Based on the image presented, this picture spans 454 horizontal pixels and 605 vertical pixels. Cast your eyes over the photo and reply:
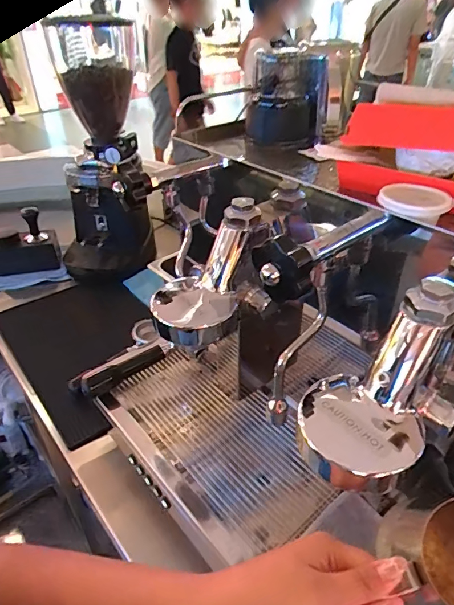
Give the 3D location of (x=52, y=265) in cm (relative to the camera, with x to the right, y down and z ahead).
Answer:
(-44.4, -9.5, 107.0)

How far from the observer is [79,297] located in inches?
40.23

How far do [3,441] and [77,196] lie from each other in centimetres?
95.2

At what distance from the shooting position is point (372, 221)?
0.41 meters

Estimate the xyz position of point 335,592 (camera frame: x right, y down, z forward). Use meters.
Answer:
(0.067, 0.181, 0.262)

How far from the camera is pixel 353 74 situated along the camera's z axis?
56.1 centimetres

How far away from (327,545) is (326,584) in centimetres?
3.1

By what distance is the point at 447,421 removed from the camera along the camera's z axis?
13.34 inches

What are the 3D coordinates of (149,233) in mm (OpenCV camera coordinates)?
(-205, -183, 1108)

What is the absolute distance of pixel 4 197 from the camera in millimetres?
1450

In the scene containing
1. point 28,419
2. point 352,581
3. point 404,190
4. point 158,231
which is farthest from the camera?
point 158,231

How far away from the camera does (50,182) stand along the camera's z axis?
138.3cm

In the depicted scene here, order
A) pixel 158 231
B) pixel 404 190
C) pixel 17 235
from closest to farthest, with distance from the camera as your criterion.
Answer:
1. pixel 404 190
2. pixel 17 235
3. pixel 158 231

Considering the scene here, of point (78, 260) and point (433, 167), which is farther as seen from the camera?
point (78, 260)

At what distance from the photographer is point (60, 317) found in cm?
99.2

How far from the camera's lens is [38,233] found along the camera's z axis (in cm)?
107.4

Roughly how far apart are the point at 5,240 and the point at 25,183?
1.418ft

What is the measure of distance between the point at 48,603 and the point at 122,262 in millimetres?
871

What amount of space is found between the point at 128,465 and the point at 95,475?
5.7cm

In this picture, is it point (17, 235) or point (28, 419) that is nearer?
point (17, 235)

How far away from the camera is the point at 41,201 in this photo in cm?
145.3

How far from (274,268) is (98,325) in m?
0.75
